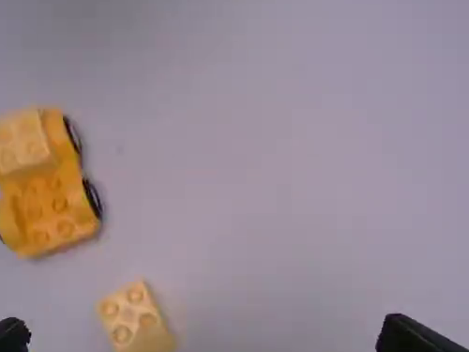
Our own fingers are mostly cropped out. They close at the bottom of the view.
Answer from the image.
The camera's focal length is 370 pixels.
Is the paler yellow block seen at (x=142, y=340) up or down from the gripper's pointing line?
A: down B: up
A
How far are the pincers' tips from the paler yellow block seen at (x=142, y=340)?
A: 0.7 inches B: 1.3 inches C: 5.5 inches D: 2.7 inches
C
